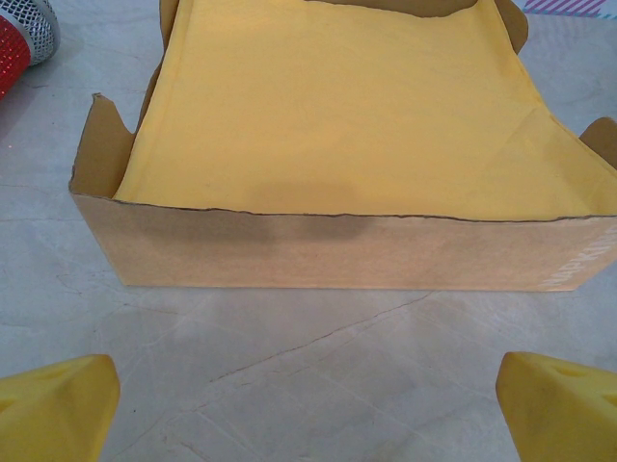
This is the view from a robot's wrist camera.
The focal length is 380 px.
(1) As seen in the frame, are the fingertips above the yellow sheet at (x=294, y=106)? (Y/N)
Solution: N
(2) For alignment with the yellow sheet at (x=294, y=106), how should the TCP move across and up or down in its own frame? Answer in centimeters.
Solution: left by 0.5 / up by 4.5
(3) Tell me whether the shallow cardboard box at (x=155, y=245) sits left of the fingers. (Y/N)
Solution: Y
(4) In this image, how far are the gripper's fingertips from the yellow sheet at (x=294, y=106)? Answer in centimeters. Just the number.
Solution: 14.2
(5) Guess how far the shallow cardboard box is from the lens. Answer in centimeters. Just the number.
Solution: 13.0
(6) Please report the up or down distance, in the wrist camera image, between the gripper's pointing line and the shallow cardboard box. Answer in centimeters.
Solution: up by 1.1
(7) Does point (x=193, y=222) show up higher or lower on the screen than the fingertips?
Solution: higher
